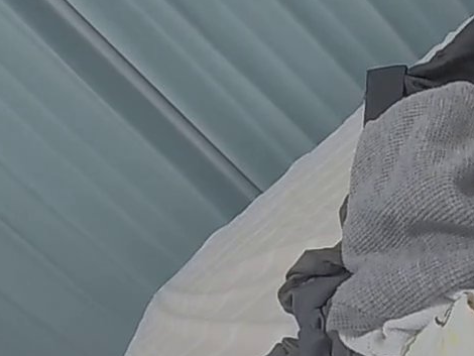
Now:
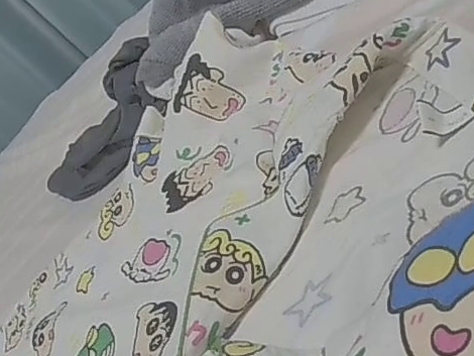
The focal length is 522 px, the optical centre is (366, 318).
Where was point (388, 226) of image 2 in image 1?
out of view
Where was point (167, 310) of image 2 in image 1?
out of view
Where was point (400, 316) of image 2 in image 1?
out of view
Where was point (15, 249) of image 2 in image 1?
out of view
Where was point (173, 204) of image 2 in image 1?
out of view
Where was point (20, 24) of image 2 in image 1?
[192, 152]
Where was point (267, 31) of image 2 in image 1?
out of view
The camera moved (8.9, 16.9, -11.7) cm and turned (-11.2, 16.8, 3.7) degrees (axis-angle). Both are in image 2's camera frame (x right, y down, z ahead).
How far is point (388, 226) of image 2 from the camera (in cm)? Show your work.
Same point in image 1: out of view, so can't triangulate
Depth by eye: about 21.1 cm
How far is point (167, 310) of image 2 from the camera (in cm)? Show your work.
Same point in image 1: out of view, so can't triangulate
Depth by eye: about 28.1 cm
